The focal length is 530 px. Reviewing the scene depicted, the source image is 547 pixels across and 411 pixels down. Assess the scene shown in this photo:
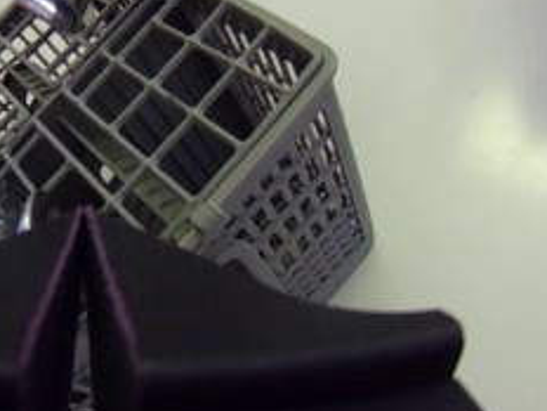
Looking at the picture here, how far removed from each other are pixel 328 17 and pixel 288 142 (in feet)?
0.609

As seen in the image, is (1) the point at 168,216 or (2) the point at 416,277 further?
(2) the point at 416,277

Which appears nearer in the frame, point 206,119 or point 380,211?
point 206,119

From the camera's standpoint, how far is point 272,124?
12.6 cm

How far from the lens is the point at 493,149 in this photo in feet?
0.763

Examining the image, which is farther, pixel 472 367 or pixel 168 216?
pixel 472 367

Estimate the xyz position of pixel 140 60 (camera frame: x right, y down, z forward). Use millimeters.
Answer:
(-40, -44, 154)

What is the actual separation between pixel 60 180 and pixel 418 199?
15.7 centimetres

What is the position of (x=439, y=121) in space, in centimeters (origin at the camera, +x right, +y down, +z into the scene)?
(8.1, -3.5, 24.8)

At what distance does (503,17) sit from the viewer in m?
0.258

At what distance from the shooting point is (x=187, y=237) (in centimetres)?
11.9

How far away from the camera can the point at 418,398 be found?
5.4 cm

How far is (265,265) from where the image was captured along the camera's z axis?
164 mm

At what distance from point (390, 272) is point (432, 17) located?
0.454 ft

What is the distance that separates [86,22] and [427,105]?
165 millimetres

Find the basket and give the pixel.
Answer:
[260,157]

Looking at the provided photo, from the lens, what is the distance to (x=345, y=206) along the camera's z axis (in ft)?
0.615

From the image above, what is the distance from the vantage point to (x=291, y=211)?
0.159 metres
